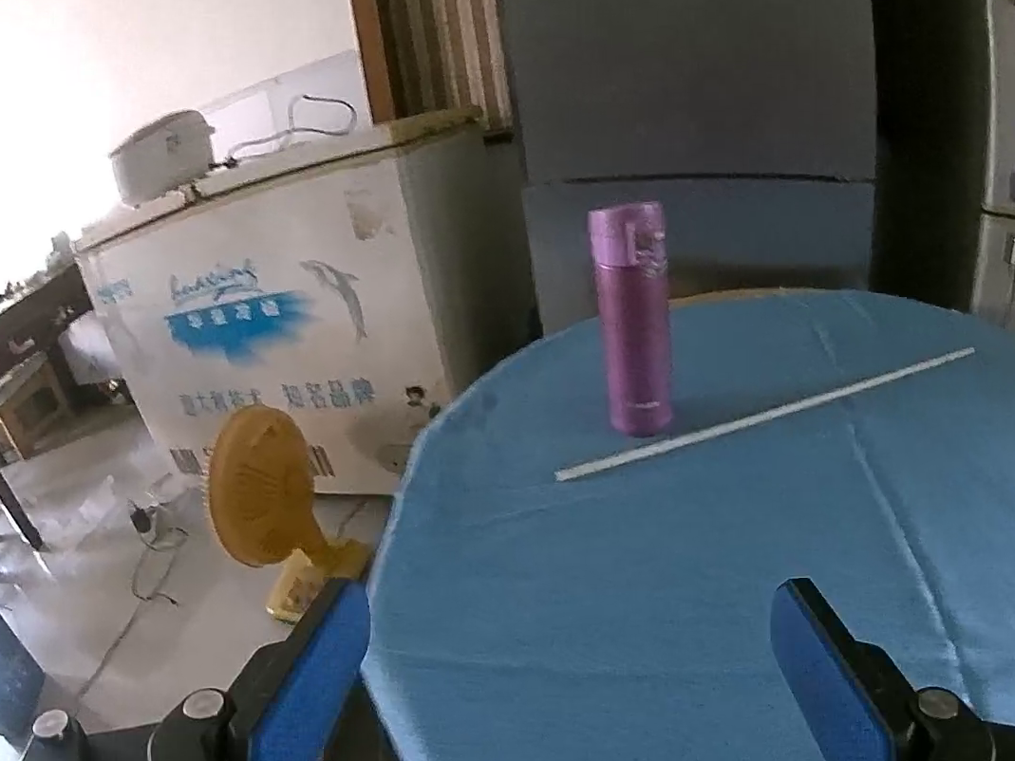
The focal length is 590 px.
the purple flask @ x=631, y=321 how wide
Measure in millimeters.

59 millimeters

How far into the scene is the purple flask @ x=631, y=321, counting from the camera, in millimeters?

488 millimeters

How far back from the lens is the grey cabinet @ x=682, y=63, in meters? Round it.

0.71 meters

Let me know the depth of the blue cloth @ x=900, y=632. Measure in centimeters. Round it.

33 centimeters

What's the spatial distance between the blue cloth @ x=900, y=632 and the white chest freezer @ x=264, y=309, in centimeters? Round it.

124 centimeters

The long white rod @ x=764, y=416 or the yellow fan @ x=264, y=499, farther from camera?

the yellow fan

